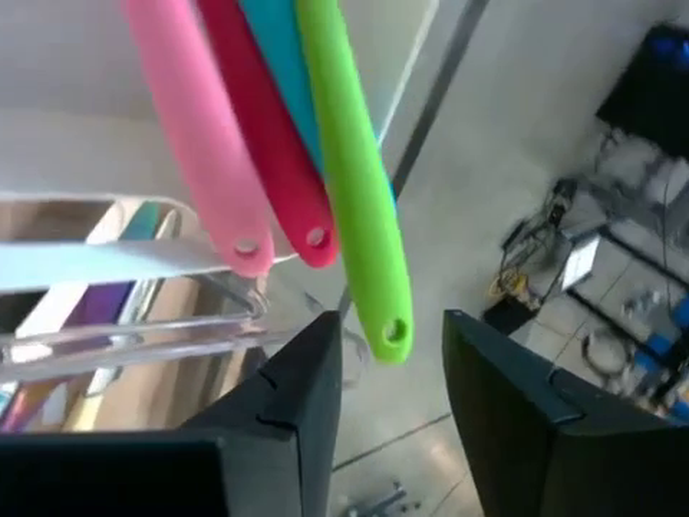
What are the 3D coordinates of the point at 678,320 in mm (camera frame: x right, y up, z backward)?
(1833, -343, -2504)

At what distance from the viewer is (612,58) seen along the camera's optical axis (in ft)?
6.481

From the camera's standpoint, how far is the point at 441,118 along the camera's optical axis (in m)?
1.586

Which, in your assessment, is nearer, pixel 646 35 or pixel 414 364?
pixel 646 35

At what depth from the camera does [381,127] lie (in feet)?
0.434

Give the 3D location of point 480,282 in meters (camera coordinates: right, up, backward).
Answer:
(0.746, -0.130, -2.558)

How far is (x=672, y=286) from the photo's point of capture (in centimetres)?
269.4

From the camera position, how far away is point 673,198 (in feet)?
7.124

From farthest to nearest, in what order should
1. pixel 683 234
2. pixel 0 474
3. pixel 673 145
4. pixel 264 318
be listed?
pixel 683 234 > pixel 673 145 > pixel 264 318 > pixel 0 474

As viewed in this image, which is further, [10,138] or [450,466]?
[450,466]

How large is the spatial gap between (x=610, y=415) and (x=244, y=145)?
0.320 feet

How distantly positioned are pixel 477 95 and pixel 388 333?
167.4 cm

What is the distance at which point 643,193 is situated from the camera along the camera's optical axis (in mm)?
2362

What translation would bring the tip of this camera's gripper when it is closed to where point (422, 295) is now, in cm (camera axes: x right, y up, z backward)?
(36.7, -16.0, -216.2)

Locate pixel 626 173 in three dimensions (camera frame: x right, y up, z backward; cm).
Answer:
(149.9, 45.4, -243.1)

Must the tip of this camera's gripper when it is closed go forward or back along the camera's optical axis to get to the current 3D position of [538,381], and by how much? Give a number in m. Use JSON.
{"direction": "back", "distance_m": 0.039}

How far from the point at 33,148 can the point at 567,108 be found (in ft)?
7.374

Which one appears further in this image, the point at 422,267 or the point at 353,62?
the point at 422,267

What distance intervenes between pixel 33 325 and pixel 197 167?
0.433 feet

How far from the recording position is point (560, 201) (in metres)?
2.471

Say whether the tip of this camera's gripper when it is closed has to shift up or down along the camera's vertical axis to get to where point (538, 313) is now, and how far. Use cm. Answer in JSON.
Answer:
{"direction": "down", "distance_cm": 32.8}

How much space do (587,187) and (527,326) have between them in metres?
0.924

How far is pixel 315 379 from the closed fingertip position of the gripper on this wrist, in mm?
41

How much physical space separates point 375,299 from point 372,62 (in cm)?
6.4

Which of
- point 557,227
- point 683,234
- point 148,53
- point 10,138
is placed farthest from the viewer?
point 557,227

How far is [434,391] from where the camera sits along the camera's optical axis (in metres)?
3.118

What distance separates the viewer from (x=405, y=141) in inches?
60.82
